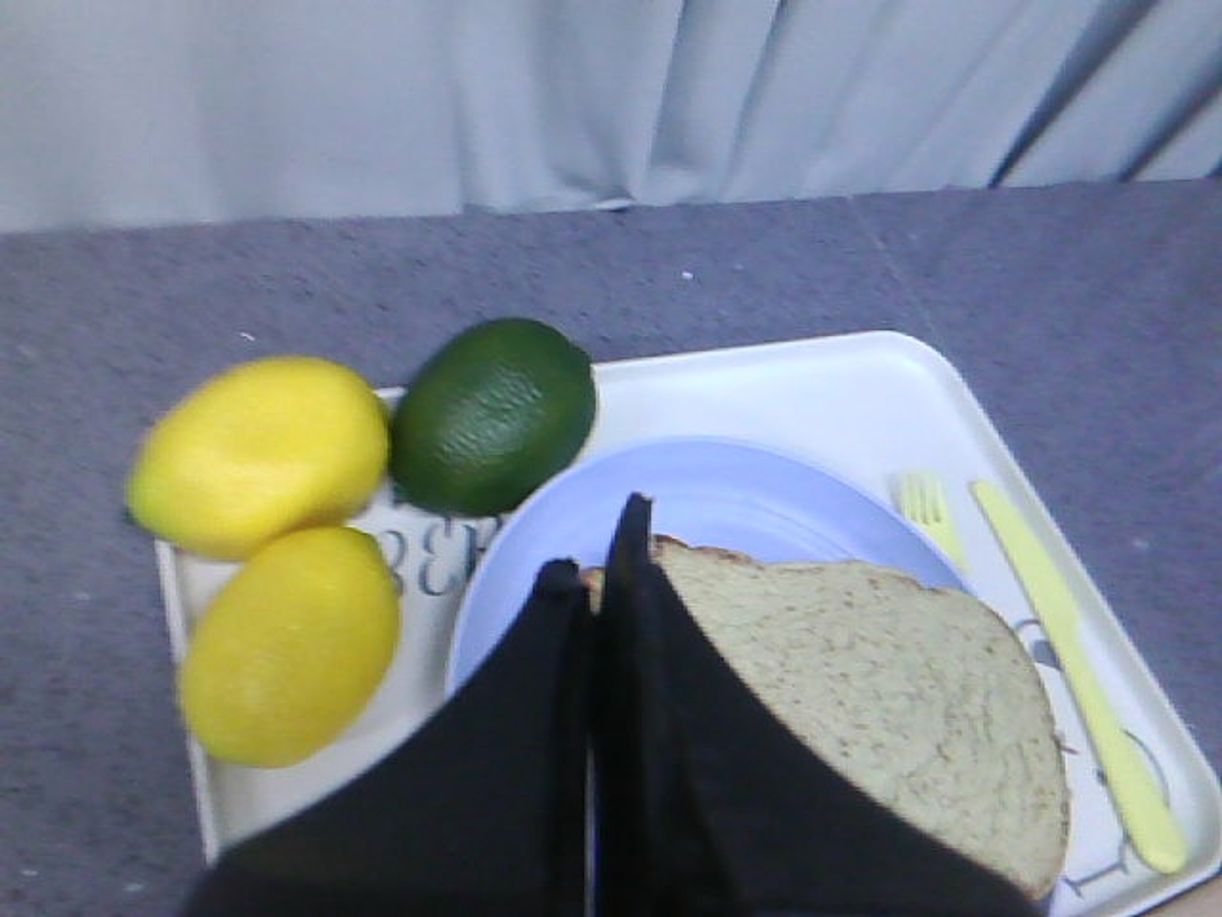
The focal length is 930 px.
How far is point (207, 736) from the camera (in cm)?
27.8
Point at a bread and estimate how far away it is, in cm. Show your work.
Location: (902, 679)
Edges: (700, 548), (1068, 794)
Span in pixels = √((1068 − 700)² + (794 − 548)²) = 443 px
Real span ≈ 14.7 cm
Distance = focal length × real span / span in pixels = 930 × 14.7 / 443 = 30.9 cm
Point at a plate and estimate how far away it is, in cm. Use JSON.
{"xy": [749, 497], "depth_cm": 42.5}
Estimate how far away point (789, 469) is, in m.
0.427
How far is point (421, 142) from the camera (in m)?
0.420
